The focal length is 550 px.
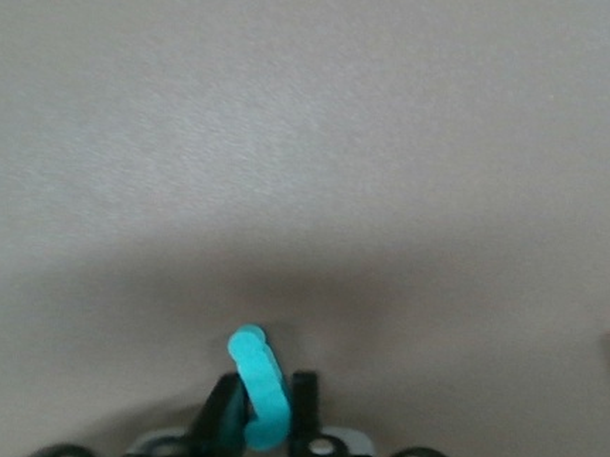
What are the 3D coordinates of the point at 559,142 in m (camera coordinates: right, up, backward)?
(0.078, 0.027, -0.168)

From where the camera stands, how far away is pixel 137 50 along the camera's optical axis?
158 millimetres

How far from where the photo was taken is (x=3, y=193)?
0.512ft

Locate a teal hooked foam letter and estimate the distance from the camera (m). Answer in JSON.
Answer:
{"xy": [261, 385], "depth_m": 0.145}

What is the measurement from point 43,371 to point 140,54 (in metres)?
0.096

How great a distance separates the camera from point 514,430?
0.168 m

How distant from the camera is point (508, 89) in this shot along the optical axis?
0.547ft

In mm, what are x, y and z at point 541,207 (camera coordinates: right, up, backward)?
(72, 7, -168)

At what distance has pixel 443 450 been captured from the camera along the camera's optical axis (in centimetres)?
16.7

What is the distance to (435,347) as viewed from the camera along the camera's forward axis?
0.544 feet

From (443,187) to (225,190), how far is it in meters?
0.065

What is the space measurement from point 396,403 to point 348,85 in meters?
0.096

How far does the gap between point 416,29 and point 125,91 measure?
0.294ft

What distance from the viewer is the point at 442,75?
0.165 metres

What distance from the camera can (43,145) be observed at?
0.514 ft
